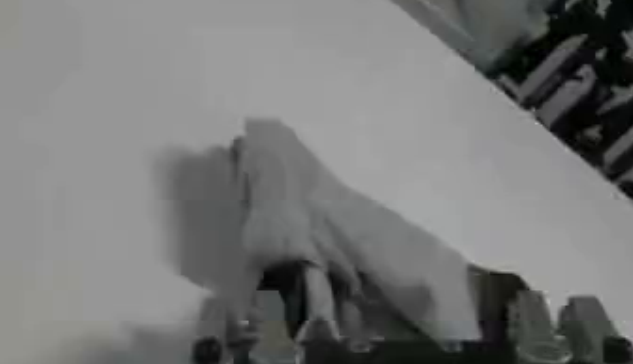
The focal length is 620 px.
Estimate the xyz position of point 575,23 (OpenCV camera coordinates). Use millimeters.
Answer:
(502, -306, 1152)

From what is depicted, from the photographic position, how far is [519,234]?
15.66 inches

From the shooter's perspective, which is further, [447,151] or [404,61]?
[404,61]

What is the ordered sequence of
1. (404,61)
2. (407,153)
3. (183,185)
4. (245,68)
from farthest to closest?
(404,61) > (407,153) > (245,68) > (183,185)

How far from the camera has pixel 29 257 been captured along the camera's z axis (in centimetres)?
17.5

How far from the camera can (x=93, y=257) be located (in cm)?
18.8

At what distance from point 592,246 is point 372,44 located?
23.2 cm

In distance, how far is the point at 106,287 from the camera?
0.603ft

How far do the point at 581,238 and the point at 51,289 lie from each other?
0.408 m

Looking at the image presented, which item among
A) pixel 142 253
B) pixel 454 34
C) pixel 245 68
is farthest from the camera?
pixel 454 34

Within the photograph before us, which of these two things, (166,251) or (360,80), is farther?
(360,80)

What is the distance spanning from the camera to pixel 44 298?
0.169m

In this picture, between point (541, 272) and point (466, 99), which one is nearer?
point (541, 272)

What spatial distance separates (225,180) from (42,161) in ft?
0.235

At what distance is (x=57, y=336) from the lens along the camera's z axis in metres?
0.165

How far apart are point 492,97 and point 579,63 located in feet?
1.955

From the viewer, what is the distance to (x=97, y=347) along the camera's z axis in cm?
17.0

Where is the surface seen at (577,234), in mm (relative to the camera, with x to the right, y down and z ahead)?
(201, 40, 470)

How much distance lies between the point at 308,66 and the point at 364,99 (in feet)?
0.144

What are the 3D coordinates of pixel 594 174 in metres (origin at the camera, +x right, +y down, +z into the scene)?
(0.291, -0.008, 0.633)

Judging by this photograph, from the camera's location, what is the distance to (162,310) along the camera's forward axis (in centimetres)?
19.1

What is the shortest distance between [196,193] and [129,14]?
10.3 centimetres

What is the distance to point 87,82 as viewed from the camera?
0.236 meters
